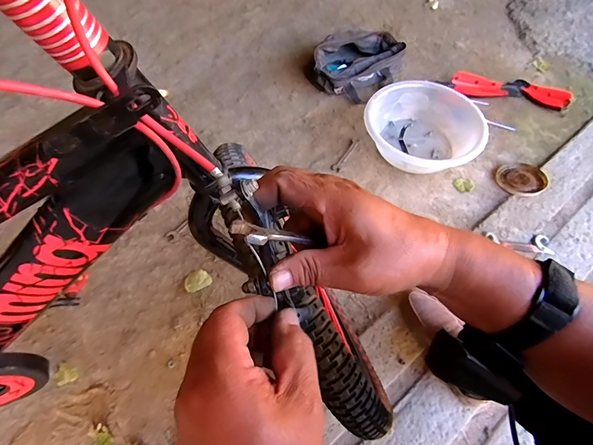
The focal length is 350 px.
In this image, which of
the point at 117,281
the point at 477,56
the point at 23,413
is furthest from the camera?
the point at 477,56

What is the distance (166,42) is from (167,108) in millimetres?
1213

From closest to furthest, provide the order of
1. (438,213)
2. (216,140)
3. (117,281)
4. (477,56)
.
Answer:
(117,281) → (438,213) → (216,140) → (477,56)

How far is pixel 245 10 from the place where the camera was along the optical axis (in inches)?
54.74

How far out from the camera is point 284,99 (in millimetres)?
1167

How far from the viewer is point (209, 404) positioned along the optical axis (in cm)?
17.1

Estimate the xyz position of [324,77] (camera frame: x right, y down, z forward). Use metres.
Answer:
(0.089, -0.458, 1.103)

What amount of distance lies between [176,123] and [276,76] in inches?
41.21

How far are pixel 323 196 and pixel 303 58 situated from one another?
46.29 inches

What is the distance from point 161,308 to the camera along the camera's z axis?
0.809 metres

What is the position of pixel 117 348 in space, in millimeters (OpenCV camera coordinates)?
(-395, 277, 770)

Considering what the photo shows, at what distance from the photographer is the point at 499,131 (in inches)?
43.27

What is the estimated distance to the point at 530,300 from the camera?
23.1 centimetres

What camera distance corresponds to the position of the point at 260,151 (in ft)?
3.365

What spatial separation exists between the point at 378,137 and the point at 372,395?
2.467 ft

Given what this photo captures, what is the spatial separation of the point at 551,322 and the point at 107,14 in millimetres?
1449

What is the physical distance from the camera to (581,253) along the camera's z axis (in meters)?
0.857

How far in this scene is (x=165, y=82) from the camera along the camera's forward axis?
1141 mm

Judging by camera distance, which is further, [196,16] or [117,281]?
[196,16]

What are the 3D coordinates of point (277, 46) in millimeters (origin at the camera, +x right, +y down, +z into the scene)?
(-70, -645, 1278)

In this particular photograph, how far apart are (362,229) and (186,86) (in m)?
1.108

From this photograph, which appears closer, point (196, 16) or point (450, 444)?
point (450, 444)
